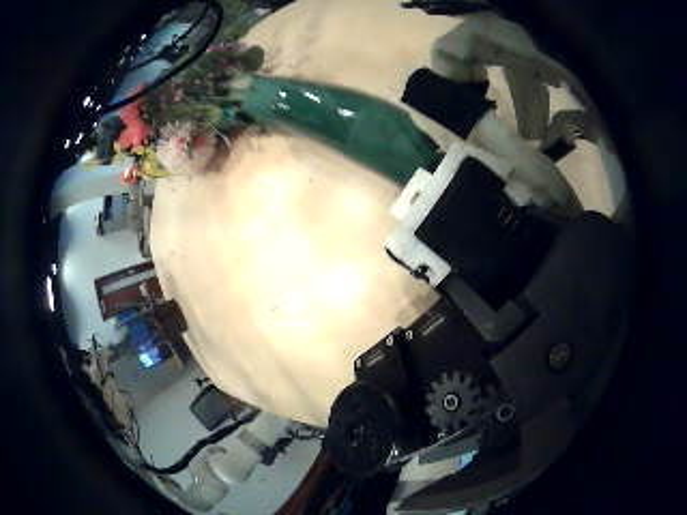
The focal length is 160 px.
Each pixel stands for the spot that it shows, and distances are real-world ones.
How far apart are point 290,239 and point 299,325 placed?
8.4 centimetres

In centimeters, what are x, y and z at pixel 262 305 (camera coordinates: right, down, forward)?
(-8.2, 5.7, 16.3)

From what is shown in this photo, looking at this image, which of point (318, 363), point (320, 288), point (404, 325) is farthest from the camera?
point (318, 363)

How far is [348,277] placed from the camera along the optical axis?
11.8 cm

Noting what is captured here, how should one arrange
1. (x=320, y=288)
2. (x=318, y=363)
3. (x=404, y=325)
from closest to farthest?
(x=404, y=325)
(x=320, y=288)
(x=318, y=363)

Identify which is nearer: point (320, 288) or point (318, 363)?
point (320, 288)

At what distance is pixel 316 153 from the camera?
107mm

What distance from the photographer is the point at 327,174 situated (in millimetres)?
107

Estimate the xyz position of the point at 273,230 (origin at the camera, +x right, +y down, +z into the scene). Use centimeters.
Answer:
(-5.6, -2.0, 13.5)

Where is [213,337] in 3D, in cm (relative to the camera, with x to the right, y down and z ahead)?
(-26.5, 17.9, 26.4)

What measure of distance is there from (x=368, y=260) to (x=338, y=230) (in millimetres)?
30

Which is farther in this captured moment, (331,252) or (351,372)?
(351,372)

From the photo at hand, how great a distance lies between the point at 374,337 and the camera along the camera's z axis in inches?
4.76

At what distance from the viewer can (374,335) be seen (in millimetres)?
120

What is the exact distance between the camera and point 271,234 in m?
0.137

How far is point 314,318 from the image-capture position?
0.139 meters

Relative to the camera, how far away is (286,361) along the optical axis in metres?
0.174

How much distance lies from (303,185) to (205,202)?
6.48 inches

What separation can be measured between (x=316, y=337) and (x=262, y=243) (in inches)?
4.05

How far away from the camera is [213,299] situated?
0.214 metres

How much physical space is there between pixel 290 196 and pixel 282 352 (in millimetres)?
176

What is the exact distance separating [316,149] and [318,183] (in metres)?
0.027

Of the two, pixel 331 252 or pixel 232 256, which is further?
pixel 232 256
